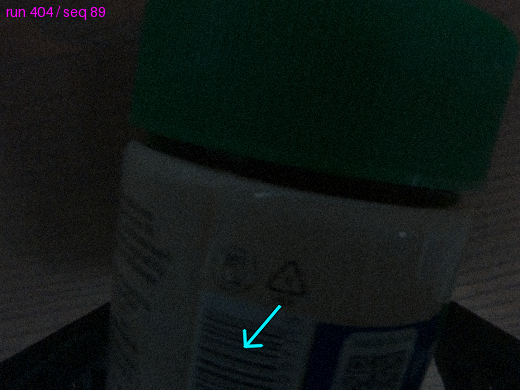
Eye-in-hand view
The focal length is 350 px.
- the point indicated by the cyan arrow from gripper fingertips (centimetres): 4
